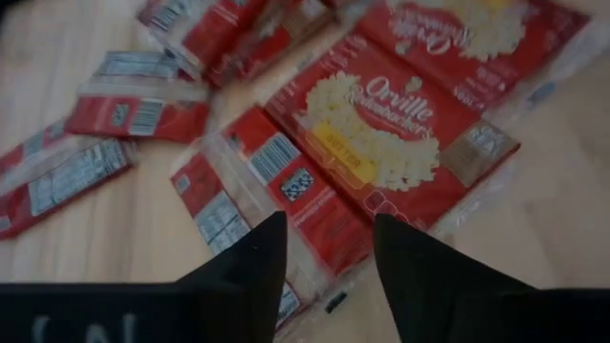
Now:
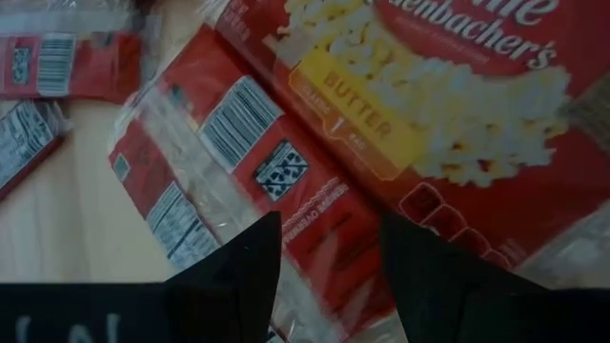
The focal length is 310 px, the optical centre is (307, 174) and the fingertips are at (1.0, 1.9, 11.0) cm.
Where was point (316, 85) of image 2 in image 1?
[321, 140]
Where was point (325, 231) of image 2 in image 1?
[321, 217]
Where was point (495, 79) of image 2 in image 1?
[408, 142]
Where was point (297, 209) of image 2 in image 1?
[306, 204]
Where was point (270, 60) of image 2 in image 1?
[295, 125]
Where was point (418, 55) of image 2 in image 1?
[374, 128]
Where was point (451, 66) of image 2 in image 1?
[389, 134]
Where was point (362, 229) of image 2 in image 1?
[341, 215]
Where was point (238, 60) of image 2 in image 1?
[275, 124]
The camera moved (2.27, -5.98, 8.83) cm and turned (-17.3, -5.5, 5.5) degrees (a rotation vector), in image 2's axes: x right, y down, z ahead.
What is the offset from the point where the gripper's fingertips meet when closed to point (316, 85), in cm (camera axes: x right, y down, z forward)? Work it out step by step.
Match in image 1: (321, 140)
Lens distortion: small
With the camera's turn undone = (321, 140) rotated by (17.3, 5.5, -5.5) degrees = (345, 35)
Parallax in y = 35 - 85 = -50 px
Pixels from centre = 35 - 174 = -139 px
Depth = (focal length × move down - pixels from centre × move ahead) / parallax = (310 × (-5.98) - (-139) × 8.83) / (-50) = (-1853.8 - (-1227.37)) / (-50) = -626.43 / (-50) = 12.5 cm
Right of the camera = (x - centre x) × depth / focal length = (316 - 307) × 12.5 / 310 = 0.4 cm
Down from the camera = (y - centre y) × depth / focal length = (85 - 174) × 12.5 / 310 = -3.6 cm
From the fingertips = (right, down, depth) - fingertips = (0.4, -3.6, 12.5) - (1.0, 1.9, 11.0) = (-0.6, -5.5, 1.5) cm
Would closing now pinch that exact spot? no
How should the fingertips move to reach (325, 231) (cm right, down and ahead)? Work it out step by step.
Match in image 1: (321, 217)
Lens distortion: small
With the camera's turn undone = (321, 217) rotated by (17.3, 5.5, -5.5) degrees = (351, 120)
Parallax in y = 120 - 231 = -111 px
Pixels from centre = 120 - 174 = -54 px
Depth = (focal length × move down - pixels from centre × move ahead) / parallax = (310 × (-5.98) - (-54) × 8.83) / (-111) = (-1853.8 - (-476.82)) / (-111) = -1376.98 / (-111) = 12.4 cm
Right of the camera = (x - centre x) × depth / focal length = (325 - 307) × 12.4 / 310 = 0.7 cm
Down from the camera = (y - centre y) × depth / focal length = (231 - 174) × 12.4 / 310 = 2.3 cm
From the fingertips = (right, down, depth) - fingertips = (0.7, 2.3, 12.4) - (1.0, 1.9, 11.0) = (-0.3, 0.4, 1.4) cm
Would closing now pinch that exact spot? maybe
